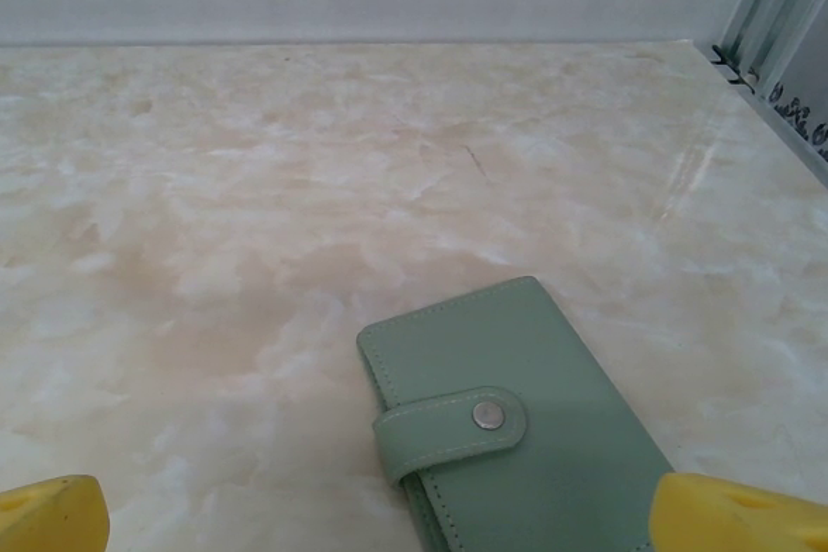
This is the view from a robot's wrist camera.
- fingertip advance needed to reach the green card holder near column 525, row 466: 5.8 centimeters.
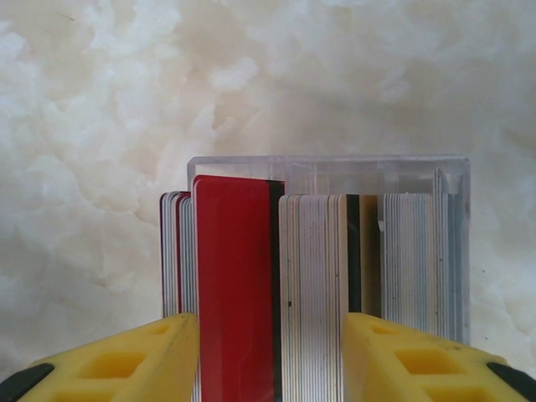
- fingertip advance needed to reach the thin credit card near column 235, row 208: 1.9 centimeters.
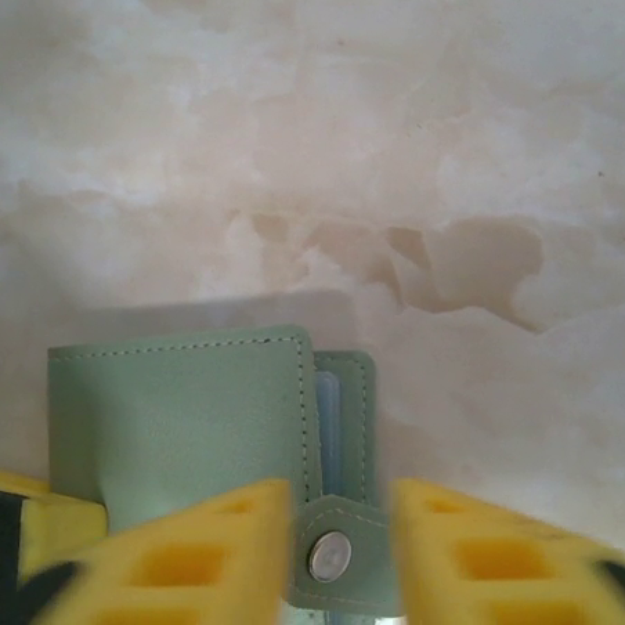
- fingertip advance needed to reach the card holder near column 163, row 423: 3.7 centimeters.
